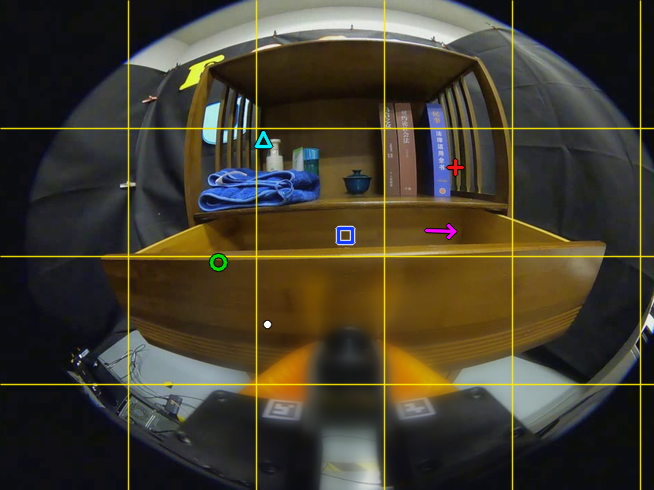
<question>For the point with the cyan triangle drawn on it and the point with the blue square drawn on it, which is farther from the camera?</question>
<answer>point with the cyan triangle drawn on it</answer>
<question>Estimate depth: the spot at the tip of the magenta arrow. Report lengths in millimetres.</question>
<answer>378</answer>
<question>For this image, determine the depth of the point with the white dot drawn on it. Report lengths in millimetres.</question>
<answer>149</answer>
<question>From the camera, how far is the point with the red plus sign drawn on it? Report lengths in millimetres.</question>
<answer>445</answer>
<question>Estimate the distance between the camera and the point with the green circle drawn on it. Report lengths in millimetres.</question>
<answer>142</answer>
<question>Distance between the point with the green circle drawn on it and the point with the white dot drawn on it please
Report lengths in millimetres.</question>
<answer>62</answer>
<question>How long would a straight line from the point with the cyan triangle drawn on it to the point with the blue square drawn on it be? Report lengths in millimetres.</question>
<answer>478</answer>
